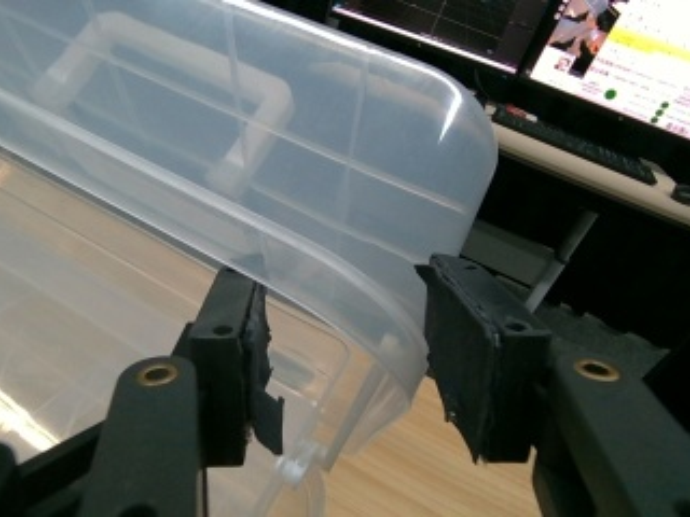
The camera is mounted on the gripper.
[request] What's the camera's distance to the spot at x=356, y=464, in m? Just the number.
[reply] 0.37
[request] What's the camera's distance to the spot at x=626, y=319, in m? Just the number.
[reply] 2.07
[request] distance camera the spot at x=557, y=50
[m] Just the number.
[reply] 1.34
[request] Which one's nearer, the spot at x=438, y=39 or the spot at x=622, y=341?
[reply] spot at x=438, y=39
